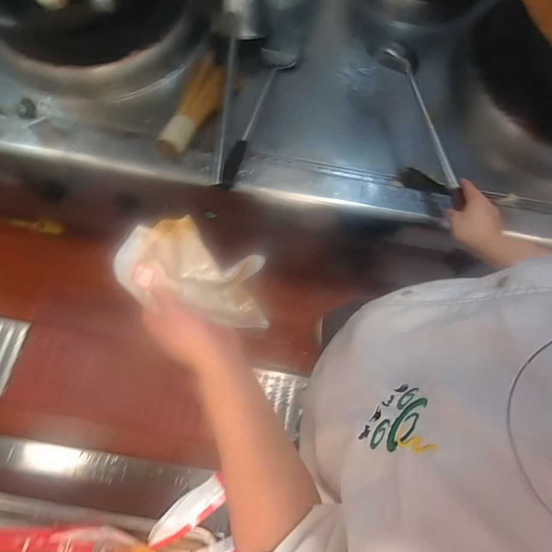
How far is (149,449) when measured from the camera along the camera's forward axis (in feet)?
4.402

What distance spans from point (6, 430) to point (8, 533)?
36.78 inches

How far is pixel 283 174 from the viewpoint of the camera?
0.758 metres

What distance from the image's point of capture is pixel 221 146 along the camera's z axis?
2.303 ft

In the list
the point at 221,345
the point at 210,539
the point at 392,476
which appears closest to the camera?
the point at 392,476

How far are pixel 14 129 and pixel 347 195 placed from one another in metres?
0.674

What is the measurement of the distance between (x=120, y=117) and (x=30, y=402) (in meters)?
1.069

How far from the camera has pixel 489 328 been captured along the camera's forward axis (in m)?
0.239

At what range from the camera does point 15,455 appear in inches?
42.62

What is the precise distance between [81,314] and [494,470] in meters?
1.436

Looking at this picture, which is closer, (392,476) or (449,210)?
(392,476)

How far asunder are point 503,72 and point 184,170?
71.6cm

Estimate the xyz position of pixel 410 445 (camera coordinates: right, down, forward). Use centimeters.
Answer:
(8.0, 10.1, 21.4)

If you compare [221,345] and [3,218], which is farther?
[3,218]

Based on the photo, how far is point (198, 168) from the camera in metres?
0.728

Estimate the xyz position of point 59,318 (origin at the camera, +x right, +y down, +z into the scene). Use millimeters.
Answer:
(-816, 159, 1355)

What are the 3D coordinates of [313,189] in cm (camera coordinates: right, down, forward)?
(7.7, -17.7, 73.8)

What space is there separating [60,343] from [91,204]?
59.8 centimetres

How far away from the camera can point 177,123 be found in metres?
0.703

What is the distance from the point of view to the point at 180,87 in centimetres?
86.7

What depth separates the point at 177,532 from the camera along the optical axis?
0.502 meters

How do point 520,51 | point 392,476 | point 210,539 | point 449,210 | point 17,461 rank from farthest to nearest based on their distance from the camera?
1. point 17,461
2. point 520,51
3. point 449,210
4. point 210,539
5. point 392,476

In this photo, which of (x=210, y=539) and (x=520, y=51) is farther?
(x=520, y=51)
